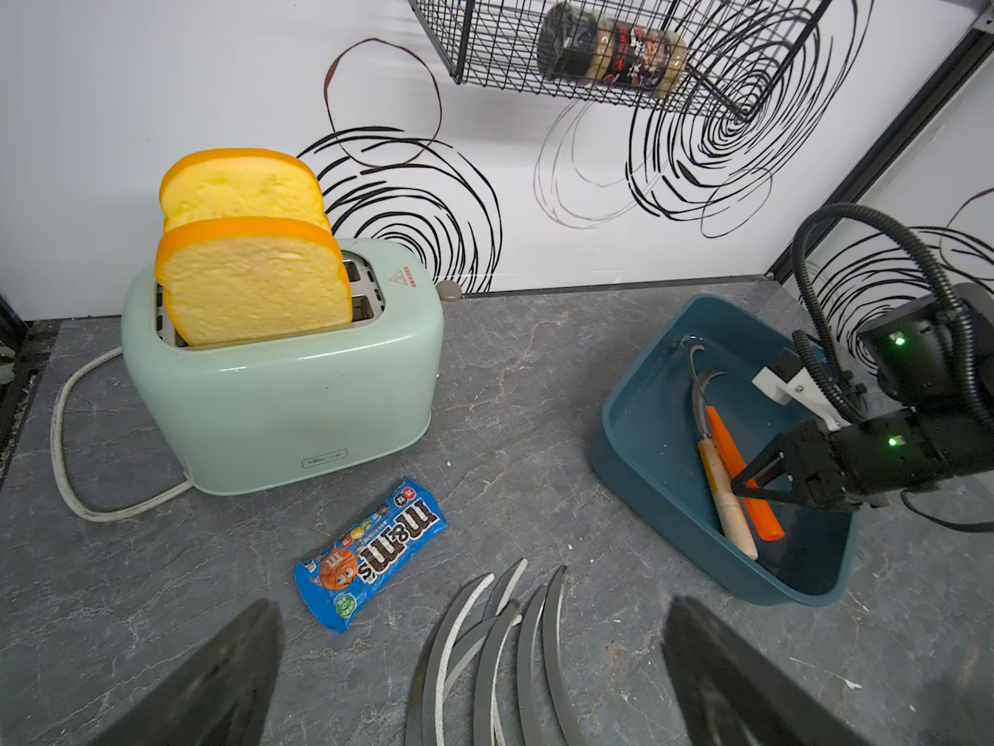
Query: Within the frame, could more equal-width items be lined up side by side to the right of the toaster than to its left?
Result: Yes.
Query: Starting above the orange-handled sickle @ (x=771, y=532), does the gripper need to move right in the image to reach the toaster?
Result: No.
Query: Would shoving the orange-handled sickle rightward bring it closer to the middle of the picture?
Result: No.
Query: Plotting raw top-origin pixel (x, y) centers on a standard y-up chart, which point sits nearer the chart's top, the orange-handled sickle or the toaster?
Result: The orange-handled sickle.
